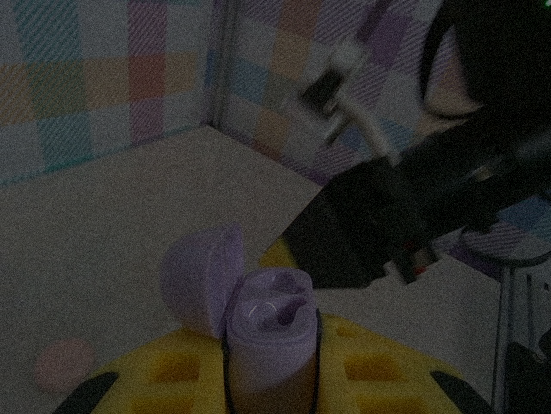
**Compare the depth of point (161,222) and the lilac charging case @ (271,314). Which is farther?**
point (161,222)

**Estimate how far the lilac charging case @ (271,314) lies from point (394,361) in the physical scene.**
roughly 2.9 centimetres

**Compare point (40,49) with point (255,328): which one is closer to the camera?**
point (255,328)

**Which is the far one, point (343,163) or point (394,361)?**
point (343,163)

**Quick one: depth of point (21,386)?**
roughly 30.7 centimetres

